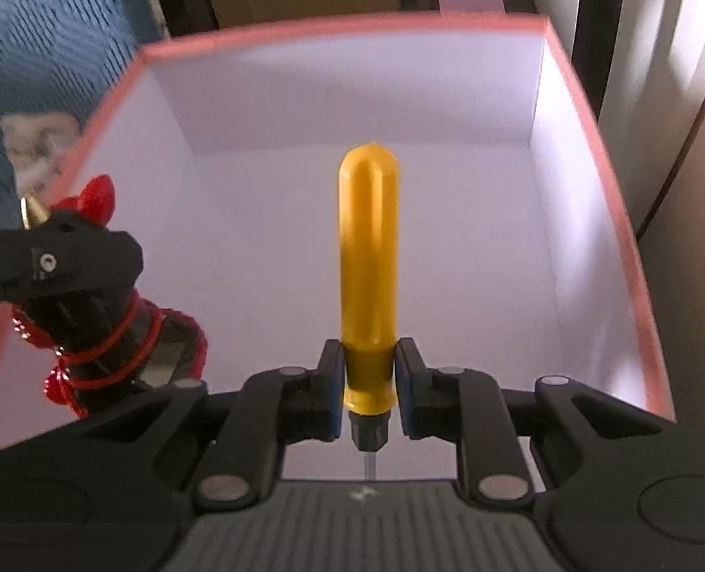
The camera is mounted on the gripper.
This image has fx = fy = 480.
Question: The point at x=185, y=268 closer than the point at x=475, y=343? Format: JSON
Answer: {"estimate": false}

Question: The point at x=195, y=406 closer than the point at x=535, y=120? Format: JSON
Answer: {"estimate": true}

Question: The point at x=652, y=351 closer than the point at x=283, y=171? Format: JSON
Answer: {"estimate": true}

Question: I'd like the distance from the camera to the point at x=177, y=103. In inches, please. Format: JSON
Answer: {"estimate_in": 13.0}

Question: Distance between the point at x=652, y=351 and the point at x=535, y=120 please
In inches, please. Format: JSON
Answer: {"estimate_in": 8.5}

Question: Can you measure the point at x=185, y=268 to the point at x=283, y=171? In inches, please. Format: JSON
Answer: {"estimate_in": 4.1}

